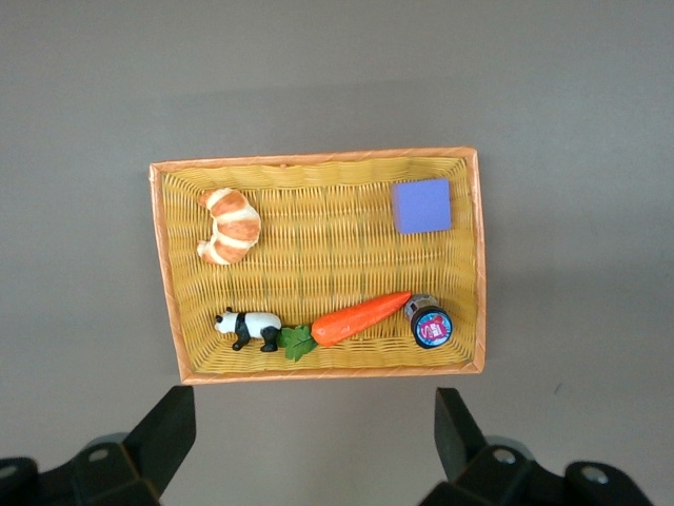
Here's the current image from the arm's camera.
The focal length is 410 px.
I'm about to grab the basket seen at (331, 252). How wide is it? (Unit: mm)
278 mm
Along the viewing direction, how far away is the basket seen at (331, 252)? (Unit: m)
0.559 m
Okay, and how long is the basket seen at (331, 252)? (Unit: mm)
395 mm
